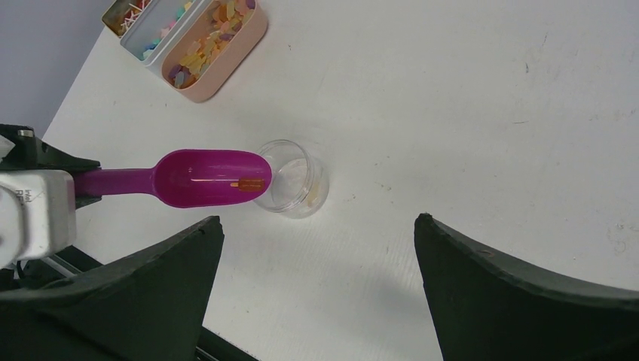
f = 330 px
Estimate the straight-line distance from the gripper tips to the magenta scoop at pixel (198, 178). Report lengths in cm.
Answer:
~20.9 centimeters
